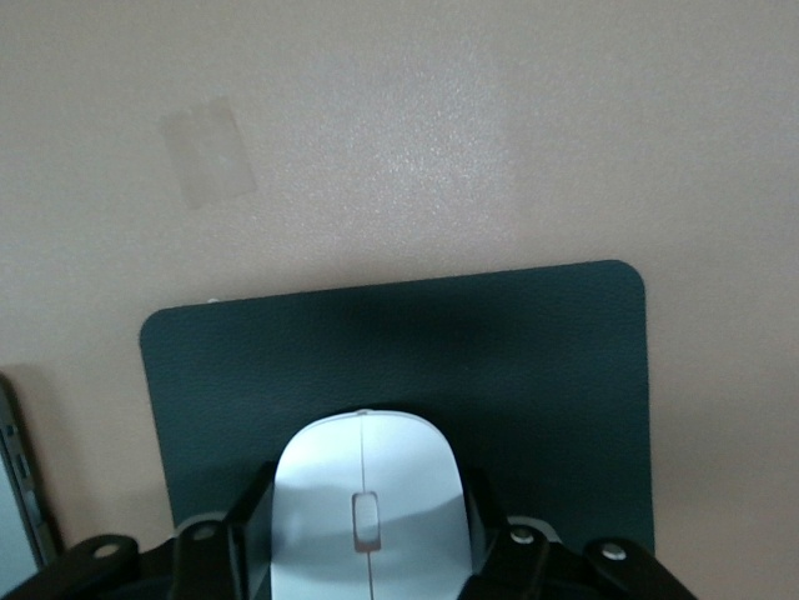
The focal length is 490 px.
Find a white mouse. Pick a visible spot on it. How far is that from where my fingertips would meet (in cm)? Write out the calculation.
Where the fingertips would meet: pixel (373, 488), depth ≈ 16.4 cm
White mouse: pixel (363, 501), depth ≈ 13.3 cm
Forward = object depth - fingertip depth = 13.3 - 16.4 = -3.1 cm
Right of the fingertips ≈ -0.1 cm
Down from the fingertips ≈ -0.8 cm
Distance = sqrt(forward^2 + right^2 + down^2) = sqrt((-3.1)^2 + (-0.1)^2 + (-0.8)^2) = 3.2 cm
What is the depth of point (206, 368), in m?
0.156
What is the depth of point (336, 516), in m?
0.132
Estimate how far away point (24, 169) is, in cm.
14.8
